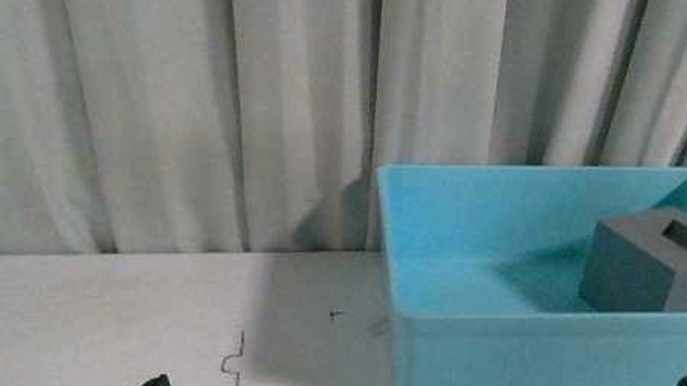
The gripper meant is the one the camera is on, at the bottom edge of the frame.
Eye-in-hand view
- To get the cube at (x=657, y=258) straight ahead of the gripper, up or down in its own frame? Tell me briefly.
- Move the gripper down.
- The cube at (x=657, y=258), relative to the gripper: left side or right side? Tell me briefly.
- My answer: right.
